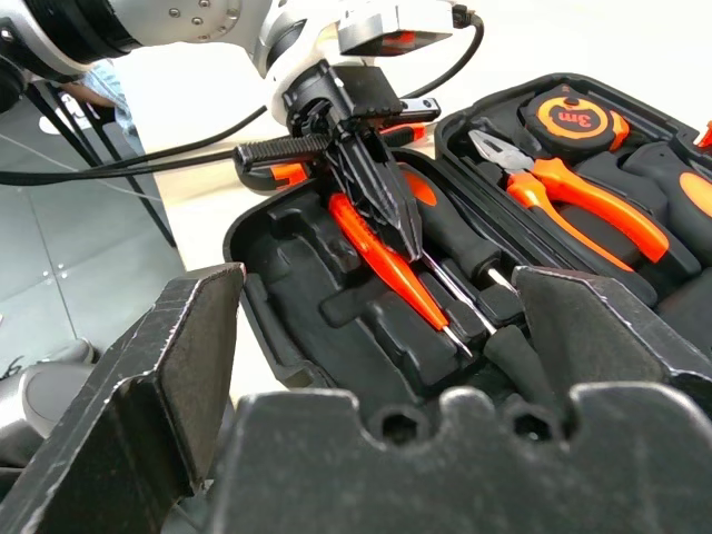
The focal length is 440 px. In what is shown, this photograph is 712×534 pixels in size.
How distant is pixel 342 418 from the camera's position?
4.9 centimetres

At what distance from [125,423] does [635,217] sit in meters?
0.266

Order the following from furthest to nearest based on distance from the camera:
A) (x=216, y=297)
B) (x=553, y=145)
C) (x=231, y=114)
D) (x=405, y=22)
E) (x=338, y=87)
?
(x=231, y=114) → (x=553, y=145) → (x=338, y=87) → (x=405, y=22) → (x=216, y=297)

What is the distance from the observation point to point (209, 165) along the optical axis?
0.329 metres

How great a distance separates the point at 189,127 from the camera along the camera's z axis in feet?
1.189

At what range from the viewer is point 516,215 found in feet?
0.801

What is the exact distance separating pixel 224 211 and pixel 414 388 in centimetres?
17.4

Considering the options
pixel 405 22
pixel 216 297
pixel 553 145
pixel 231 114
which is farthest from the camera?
pixel 231 114

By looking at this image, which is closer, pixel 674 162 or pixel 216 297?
pixel 216 297

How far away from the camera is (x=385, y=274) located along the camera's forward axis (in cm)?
23.5

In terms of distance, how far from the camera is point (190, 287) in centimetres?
7.5

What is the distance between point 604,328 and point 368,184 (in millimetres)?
175

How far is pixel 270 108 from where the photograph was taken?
251 millimetres

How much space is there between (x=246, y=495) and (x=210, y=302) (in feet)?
0.141

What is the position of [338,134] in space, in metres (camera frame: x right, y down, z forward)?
(-0.006, -0.071, 0.234)

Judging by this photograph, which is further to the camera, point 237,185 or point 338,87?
point 237,185

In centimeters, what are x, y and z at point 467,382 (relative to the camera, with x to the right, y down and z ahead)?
(5.7, 5.6, 21.0)

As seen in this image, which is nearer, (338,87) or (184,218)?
(338,87)

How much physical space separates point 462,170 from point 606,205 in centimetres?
8.4

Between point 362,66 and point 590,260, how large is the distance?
161 millimetres

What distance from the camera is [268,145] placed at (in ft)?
0.851

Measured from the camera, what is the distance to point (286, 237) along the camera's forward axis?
268 mm

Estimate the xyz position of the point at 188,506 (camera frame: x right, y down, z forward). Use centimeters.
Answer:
(-2.3, 3.5, 6.3)
